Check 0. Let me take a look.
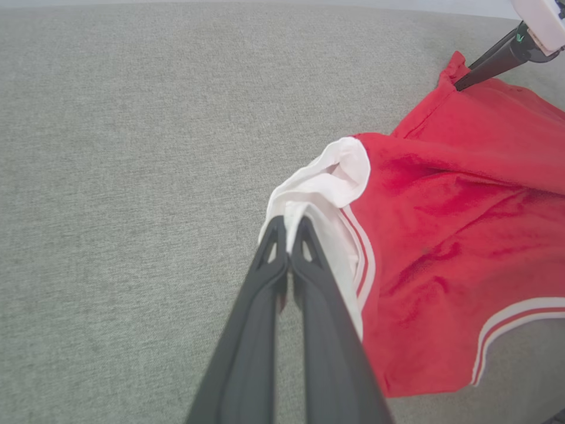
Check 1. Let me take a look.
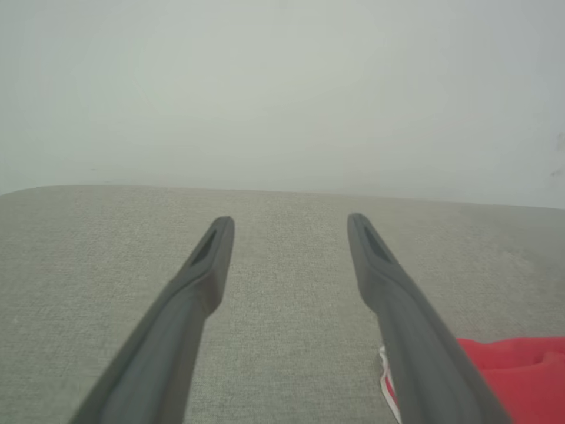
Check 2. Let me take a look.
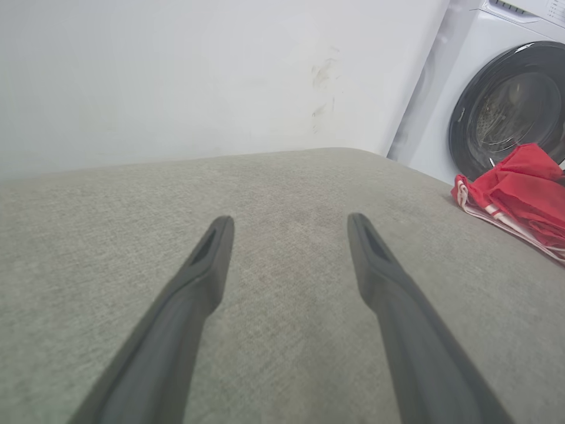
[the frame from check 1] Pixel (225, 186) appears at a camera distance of 68.2 centimetres.
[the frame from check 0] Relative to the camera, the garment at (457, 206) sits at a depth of 21.7 centimetres.
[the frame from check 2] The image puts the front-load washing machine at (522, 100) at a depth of 80.4 centimetres.
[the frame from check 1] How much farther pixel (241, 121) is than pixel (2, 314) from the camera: 36.8 centimetres.
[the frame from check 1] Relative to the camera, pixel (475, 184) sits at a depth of 69.9 centimetres.
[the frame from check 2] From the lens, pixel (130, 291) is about 14.2 centimetres away.
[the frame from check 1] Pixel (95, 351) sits 21.6 centimetres from the camera.
